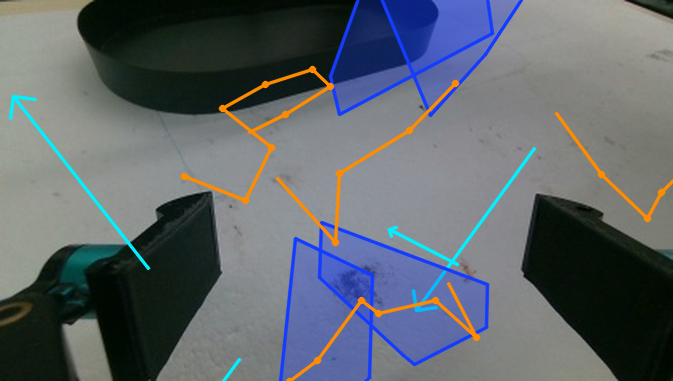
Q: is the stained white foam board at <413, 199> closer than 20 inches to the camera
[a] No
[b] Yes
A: [b]
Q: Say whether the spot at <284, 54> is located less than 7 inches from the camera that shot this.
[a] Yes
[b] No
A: [b]
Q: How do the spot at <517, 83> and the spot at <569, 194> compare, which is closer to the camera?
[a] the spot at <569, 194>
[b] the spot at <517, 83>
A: [a]
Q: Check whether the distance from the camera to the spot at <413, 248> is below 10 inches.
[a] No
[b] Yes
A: [b]
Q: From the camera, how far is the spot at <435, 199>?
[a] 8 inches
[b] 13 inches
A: [a]
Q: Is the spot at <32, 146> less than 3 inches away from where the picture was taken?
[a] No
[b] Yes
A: [a]
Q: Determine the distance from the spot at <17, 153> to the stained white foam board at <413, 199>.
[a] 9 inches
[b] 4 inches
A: [a]
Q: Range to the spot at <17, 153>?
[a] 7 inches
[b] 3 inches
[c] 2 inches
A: [a]
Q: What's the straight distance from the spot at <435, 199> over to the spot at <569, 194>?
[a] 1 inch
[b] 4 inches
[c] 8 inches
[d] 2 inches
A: [b]
